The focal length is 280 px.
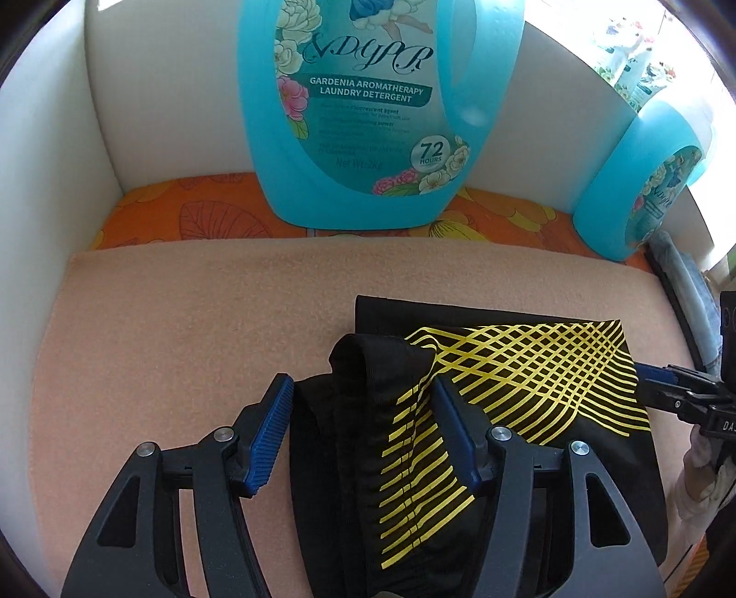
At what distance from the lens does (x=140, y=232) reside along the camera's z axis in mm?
164

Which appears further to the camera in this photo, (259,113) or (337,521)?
(259,113)

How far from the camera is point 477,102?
130 millimetres

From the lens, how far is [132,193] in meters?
0.187

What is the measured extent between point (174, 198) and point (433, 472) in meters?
0.262

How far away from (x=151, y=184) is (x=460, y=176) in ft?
0.883

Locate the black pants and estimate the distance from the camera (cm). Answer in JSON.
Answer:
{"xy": [529, 377], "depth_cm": 12.7}

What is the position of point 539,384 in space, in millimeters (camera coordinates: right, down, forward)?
(95, 42, 127)

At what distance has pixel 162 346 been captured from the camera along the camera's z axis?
12.1 cm

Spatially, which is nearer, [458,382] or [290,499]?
[290,499]

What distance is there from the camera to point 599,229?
23.6cm

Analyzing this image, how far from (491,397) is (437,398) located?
36mm

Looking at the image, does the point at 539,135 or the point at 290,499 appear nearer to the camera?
the point at 290,499

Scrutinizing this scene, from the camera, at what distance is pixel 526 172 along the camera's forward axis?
238 millimetres

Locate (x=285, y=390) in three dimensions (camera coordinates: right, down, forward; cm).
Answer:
(-3.0, 3.3, 10.5)

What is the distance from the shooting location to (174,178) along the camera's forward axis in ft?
0.655

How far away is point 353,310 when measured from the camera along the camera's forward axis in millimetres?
151

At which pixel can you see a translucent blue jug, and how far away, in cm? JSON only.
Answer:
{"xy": [368, 115], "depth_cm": 11.9}

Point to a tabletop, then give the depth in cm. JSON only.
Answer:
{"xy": [161, 331], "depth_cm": 12.5}

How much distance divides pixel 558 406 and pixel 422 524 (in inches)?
3.75
